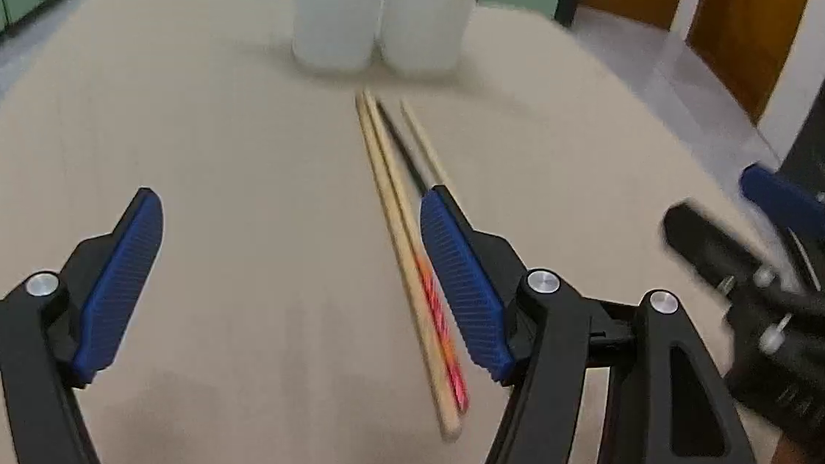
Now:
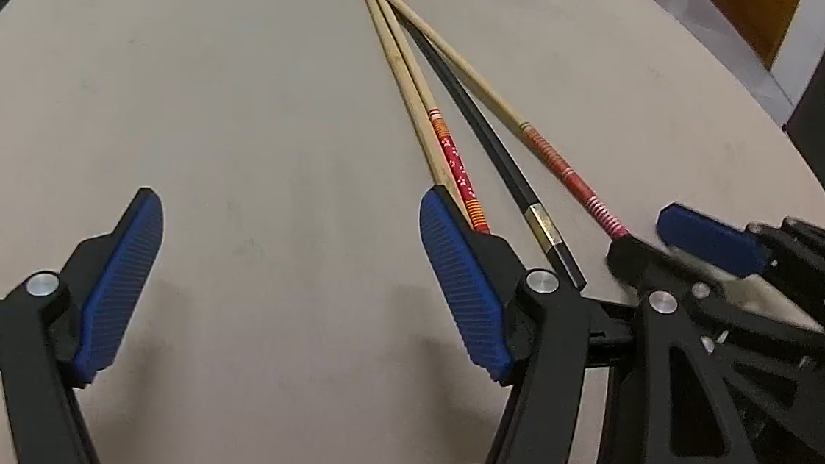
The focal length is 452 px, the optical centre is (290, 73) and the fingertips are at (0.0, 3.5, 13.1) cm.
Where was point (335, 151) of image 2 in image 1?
[326, 289]
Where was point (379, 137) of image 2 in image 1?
[366, 273]
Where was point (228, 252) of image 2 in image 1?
[219, 361]
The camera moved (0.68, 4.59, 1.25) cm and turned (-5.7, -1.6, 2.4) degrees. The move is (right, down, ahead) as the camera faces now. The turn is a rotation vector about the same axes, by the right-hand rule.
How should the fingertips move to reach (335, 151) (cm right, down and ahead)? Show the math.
In image 1: (326, 289)
Lens distortion: too large to triangulate
Estimated depth: about 18.8 cm
Right of the camera = (x - centre x) * depth / focal length = (335 - 290) * 18.8 / 452 = 1.9 cm
Down from the camera = (y - centre y) * depth / focal length = (151 - 73) * 18.8 / 452 = 3.2 cm
From the fingertips = (right, down, depth) - fingertips = (1.9, 3.2, 18.8) - (0.0, 3.5, 13.1) = (1.9, -0.3, 5.7) cm
If I closed now, would that point be between the fingertips? no
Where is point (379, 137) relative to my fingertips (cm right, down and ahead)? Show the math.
In image 1: (366, 273)
Lens distortion: too large to triangulate
Estimated depth: about 19.6 cm
Right of the camera = (x - centre x) * depth / focal length = (379 - 290) * 19.6 / 452 = 3.9 cm
Down from the camera = (y - centre y) * depth / focal length = (137 - 73) * 19.6 / 452 = 2.8 cm
From the fingertips = (right, down, depth) - fingertips = (3.9, 2.8, 19.6) - (0.0, 3.5, 13.1) = (3.9, -0.7, 6.5) cm
If I closed now, would that point be between the fingertips? no
